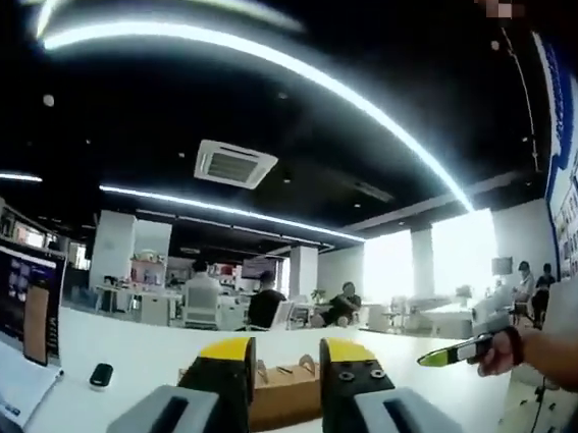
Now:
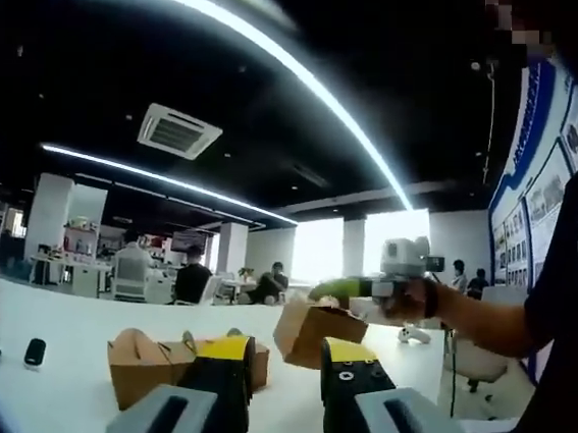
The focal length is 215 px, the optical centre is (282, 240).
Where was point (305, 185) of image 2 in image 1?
[367, 202]
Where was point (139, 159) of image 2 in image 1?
[199, 193]
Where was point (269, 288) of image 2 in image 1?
[342, 309]
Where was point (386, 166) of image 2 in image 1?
[442, 169]
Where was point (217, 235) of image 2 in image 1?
[287, 260]
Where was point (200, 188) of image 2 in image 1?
[263, 216]
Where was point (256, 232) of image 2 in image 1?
[325, 254]
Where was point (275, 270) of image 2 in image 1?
[346, 290]
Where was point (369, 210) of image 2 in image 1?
[434, 218]
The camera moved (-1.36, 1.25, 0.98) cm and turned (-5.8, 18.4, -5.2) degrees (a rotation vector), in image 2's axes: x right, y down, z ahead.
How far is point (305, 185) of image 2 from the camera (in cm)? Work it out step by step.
Same point in image 1: (367, 202)
Lens distortion: too large to triangulate
Estimated depth ≈ 405.2 cm
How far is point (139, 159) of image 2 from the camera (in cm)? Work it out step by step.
Same point in image 1: (199, 193)
Lens distortion: too large to triangulate
Estimated depth ≈ 289.4 cm
